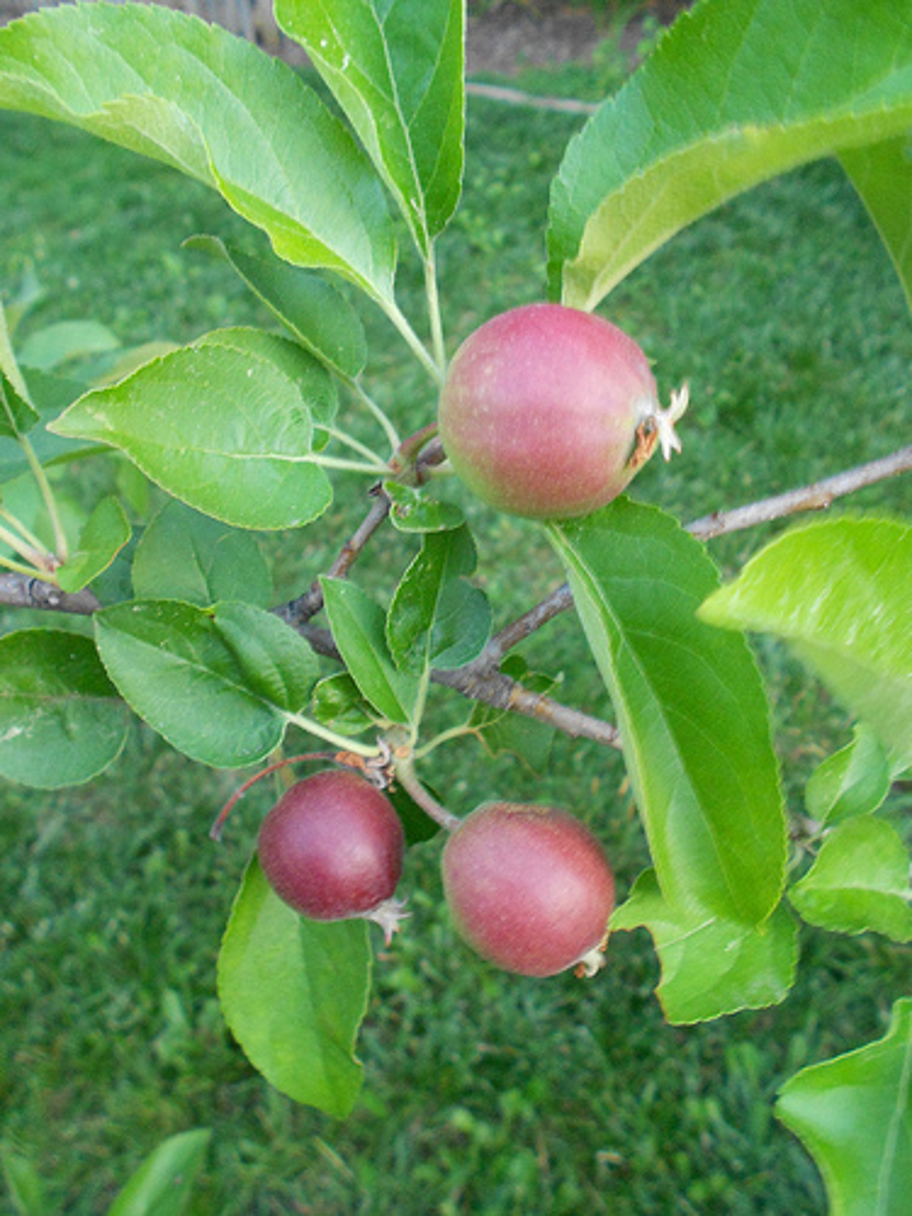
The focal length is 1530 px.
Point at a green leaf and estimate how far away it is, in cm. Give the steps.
Location: (682, 708)
Edge pixels: (614, 504), (750, 922)
Size in the image = sqrt((750 - 614)**2 + (922 - 504)**2) = 440 px
True size ~ 7.5 cm
Depth = focal length * true size / size in the image = 1530 * 7.5 / 440 = 26.1 cm
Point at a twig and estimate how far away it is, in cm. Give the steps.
Location: (497, 694)
Edge pixels: (300, 631), (616, 733)
Size in the image = sqrt((616 - 300)**2 + (733 - 631)**2) = 332 px
True size ~ 7.2 cm
Depth = focal length * true size / size in the image = 1530 * 7.2 / 332 = 33.2 cm
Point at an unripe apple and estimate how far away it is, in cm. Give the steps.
Location: (550, 412)
Edge pixels: (441, 409), (682, 412)
Size in the image = sqrt((682 - 441)**2 + (412 - 409)**2) = 241 px
True size ~ 4.1 cm
Depth = focal length * true size / size in the image = 1530 * 4.1 / 241 = 26.0 cm
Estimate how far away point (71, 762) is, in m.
0.329
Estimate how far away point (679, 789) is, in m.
0.261
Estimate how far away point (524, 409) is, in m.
0.257
